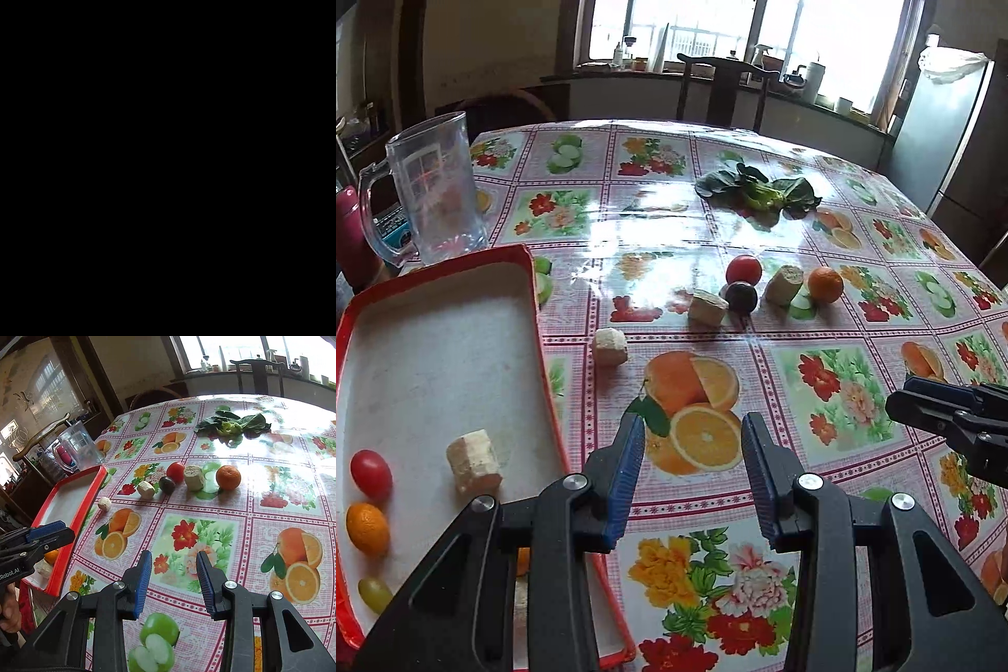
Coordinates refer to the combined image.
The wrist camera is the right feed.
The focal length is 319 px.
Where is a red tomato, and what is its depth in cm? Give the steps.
Pixel: (743, 269)
Endpoints: (726, 269), (762, 270)
Size in pixels = sqrt((762 - 726)^2 + (270 - 269)^2) = 36 px
True size: about 3.2 cm
Depth = focal length * true size / size in pixels = 319 * 3.2 / 36 = 28.4 cm
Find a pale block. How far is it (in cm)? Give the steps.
Pixel: (707, 308)
Endpoints: (690, 303), (725, 315)
Size in pixels = sqrt((725 - 690)^2 + (315 - 303)^2) = 37 px
True size: about 2.8 cm
Depth = focal length * true size / size in pixels = 319 * 2.8 / 37 = 24.1 cm
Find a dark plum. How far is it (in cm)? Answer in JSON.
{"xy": [740, 296], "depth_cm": 25.5}
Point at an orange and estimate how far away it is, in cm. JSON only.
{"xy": [825, 284], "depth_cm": 27.6}
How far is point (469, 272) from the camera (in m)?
0.23
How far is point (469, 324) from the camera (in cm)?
20.9
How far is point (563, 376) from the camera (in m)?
0.20
